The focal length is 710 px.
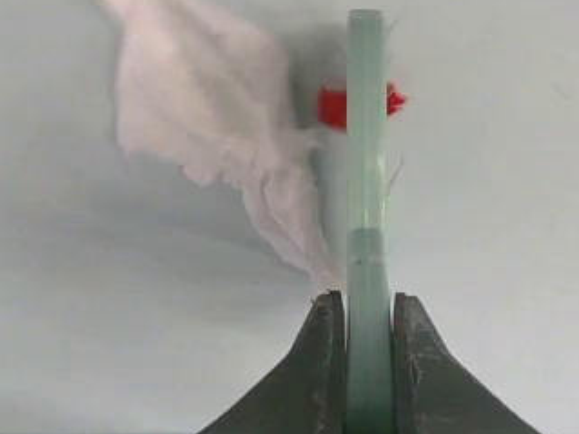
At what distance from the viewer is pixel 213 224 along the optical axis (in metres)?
0.313

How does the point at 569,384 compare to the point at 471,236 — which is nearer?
the point at 471,236

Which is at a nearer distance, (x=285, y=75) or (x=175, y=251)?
(x=285, y=75)

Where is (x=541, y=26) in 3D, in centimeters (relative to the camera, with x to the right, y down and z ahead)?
(10.3, -7.8, 27.8)

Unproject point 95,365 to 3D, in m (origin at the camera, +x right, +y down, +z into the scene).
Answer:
(-0.088, 0.068, 0.339)

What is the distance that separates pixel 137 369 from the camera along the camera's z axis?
33.9 cm

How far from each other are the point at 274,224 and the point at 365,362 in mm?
209

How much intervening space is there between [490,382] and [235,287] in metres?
0.132

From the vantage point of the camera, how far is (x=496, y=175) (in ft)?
0.985

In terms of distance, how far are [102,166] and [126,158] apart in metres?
0.010

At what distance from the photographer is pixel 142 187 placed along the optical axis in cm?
30.9

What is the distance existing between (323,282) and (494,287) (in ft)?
0.259

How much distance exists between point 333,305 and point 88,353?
232mm

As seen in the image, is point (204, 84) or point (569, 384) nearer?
point (204, 84)

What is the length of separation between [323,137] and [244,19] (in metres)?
0.057

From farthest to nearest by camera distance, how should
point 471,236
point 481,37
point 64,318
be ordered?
point 64,318 > point 471,236 > point 481,37

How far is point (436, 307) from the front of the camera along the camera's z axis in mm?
323

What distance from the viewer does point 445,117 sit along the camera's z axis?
0.293 m

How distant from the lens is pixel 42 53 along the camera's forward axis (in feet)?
0.957

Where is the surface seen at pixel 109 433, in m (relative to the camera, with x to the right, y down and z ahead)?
(-0.085, 0.103, 0.352)

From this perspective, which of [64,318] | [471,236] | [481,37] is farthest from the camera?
[64,318]

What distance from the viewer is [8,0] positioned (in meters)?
0.285

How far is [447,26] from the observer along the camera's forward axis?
280mm
